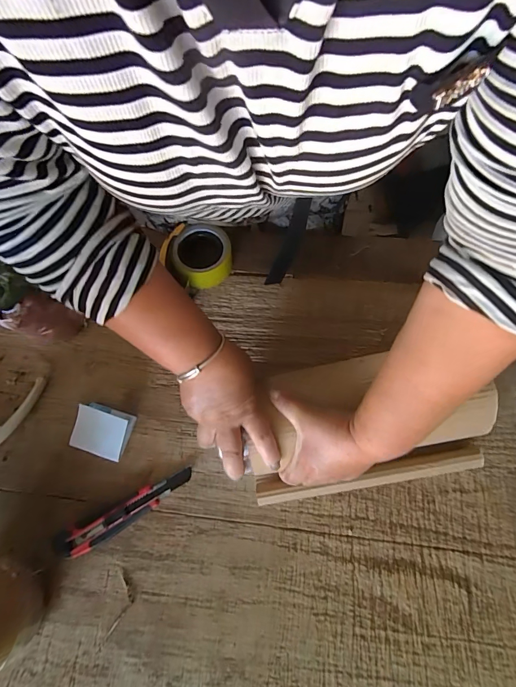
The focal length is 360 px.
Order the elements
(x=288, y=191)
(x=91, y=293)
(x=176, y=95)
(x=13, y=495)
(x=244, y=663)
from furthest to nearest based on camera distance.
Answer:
1. (x=13, y=495)
2. (x=244, y=663)
3. (x=91, y=293)
4. (x=288, y=191)
5. (x=176, y=95)

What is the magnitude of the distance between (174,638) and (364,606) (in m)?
0.233

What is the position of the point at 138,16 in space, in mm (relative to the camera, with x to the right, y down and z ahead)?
(-45, -122, 134)

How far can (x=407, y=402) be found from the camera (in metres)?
0.309

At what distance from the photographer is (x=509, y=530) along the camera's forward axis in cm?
45.2

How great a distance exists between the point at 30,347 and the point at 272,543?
45.4 cm

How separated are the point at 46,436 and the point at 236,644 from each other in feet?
1.240

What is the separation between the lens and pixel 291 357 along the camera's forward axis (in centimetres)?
55.0

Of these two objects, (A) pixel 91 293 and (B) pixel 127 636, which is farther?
(B) pixel 127 636

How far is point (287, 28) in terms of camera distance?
14.9 cm

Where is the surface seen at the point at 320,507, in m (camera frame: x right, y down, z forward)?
(0.083, 0.216, 0.474)

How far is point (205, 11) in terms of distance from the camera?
0.142 m

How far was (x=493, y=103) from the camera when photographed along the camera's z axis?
17.9 cm

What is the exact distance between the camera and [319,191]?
0.842ft

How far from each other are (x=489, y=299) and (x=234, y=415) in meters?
0.253

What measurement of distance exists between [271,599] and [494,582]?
27.1cm

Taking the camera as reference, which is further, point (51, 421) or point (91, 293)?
point (51, 421)

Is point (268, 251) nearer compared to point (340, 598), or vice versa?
point (340, 598)

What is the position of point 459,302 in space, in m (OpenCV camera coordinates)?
(0.146, -0.030, 0.262)

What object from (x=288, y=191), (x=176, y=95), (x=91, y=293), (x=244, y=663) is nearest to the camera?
(x=176, y=95)

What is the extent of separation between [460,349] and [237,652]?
430mm

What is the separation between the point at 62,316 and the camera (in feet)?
1.708

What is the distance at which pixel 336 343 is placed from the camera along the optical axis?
54.8 cm
